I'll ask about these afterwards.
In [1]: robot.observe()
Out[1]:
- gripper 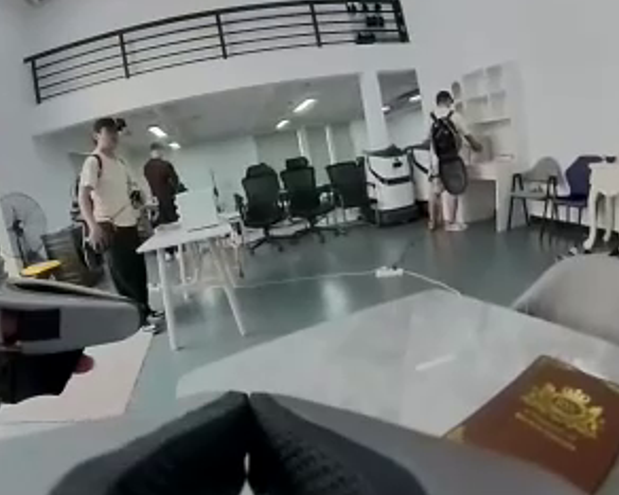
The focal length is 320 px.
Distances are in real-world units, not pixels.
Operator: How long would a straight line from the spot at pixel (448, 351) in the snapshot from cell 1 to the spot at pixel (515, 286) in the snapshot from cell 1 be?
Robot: 2.19m.
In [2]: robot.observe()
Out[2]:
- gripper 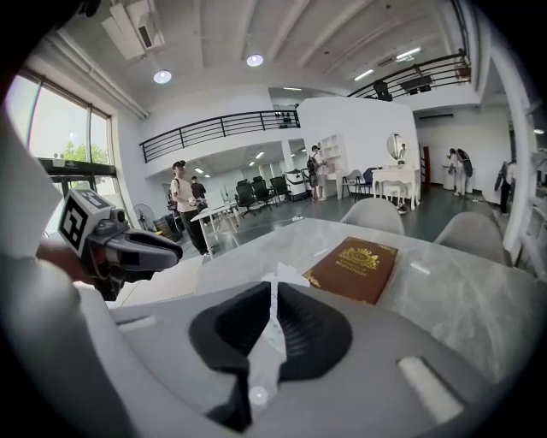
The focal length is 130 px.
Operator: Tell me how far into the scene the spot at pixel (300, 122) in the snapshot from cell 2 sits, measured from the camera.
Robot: 4.41m.
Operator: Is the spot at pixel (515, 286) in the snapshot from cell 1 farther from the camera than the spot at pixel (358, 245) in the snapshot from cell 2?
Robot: Yes.
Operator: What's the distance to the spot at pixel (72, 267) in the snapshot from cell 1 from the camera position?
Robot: 3.40m.
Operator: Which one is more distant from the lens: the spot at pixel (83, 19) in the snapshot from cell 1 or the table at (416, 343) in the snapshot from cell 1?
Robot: The spot at pixel (83, 19) in the snapshot from cell 1.
